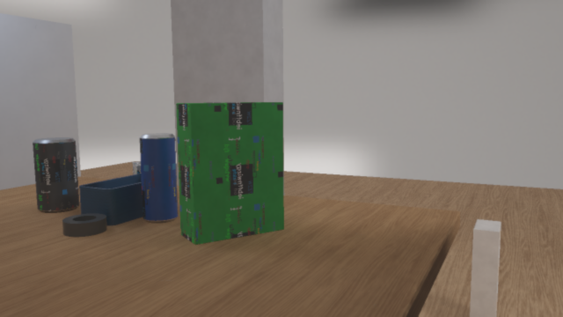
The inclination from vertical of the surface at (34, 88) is 0 deg.
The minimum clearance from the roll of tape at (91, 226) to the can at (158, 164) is 0.056 metres.
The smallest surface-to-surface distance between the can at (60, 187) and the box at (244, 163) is 0.264 metres.
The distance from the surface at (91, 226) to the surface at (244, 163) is 0.232 metres.
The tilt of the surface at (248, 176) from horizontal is 90 deg.
